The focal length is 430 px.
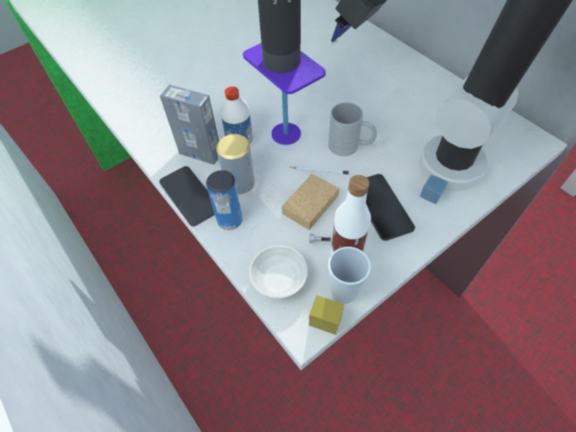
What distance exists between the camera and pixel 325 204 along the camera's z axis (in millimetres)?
885

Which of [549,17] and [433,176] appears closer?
[549,17]

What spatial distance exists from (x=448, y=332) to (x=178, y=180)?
119.1 cm

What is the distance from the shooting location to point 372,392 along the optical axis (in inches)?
59.40

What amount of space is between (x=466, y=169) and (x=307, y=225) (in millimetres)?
362

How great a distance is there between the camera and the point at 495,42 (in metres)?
0.685

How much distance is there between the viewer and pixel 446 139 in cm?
84.9

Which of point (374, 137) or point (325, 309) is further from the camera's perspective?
point (374, 137)

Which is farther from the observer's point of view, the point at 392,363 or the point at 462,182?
the point at 392,363

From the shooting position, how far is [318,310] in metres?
0.732

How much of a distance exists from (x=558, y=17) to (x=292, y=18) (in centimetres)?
40.9

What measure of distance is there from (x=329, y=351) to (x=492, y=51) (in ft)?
3.900

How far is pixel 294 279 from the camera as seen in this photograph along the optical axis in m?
0.817

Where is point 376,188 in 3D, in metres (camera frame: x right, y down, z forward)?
(0.190, -0.059, 0.929)

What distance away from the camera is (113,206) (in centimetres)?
198.6

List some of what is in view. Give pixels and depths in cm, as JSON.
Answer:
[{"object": "phone", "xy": [387, 209], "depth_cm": 89.7}, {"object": "cup", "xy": [348, 271], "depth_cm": 79.0}, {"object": "bottle", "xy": [352, 217], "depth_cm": 69.9}]

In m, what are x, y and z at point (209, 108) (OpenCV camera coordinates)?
(-0.160, -0.218, 0.881)

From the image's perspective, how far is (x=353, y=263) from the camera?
2.510 ft
